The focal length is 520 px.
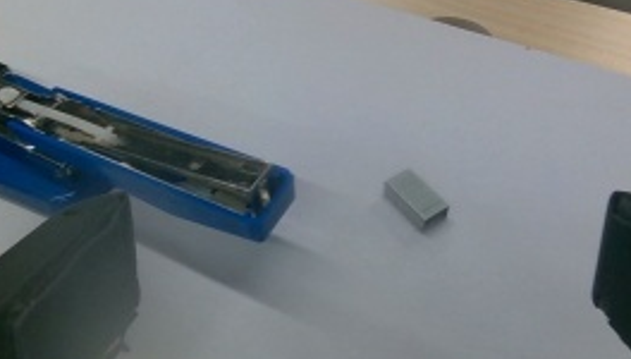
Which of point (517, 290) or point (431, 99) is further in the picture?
point (431, 99)

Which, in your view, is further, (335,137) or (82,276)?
(335,137)

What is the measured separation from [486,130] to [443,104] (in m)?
0.025

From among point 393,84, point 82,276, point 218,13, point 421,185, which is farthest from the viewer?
point 218,13

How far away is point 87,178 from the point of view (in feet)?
0.664

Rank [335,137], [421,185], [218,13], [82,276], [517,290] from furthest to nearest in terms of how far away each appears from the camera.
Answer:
1. [218,13]
2. [335,137]
3. [421,185]
4. [517,290]
5. [82,276]

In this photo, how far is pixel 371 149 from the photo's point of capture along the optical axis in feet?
0.742

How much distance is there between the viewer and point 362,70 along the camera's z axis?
26.4 cm

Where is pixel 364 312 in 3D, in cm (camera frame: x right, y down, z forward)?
(1.7, 4.5, 17.5)

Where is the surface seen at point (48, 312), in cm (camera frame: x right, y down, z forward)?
(-3.3, 1.7, 6.5)

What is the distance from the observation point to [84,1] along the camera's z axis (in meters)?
0.318

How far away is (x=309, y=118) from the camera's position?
0.241 m

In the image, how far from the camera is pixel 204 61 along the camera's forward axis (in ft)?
0.898

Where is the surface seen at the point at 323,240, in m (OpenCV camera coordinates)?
(0.003, 0.023, 0.196)

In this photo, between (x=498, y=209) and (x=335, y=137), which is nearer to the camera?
(x=498, y=209)

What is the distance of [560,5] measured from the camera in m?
0.340

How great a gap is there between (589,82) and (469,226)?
11.4 cm

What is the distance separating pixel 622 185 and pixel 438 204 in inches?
3.10

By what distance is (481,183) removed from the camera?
0.694 ft

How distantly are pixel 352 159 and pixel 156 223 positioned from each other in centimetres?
8.4

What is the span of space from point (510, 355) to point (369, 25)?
0.637 ft

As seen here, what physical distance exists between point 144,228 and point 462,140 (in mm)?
139

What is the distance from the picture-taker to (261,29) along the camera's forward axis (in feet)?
0.956
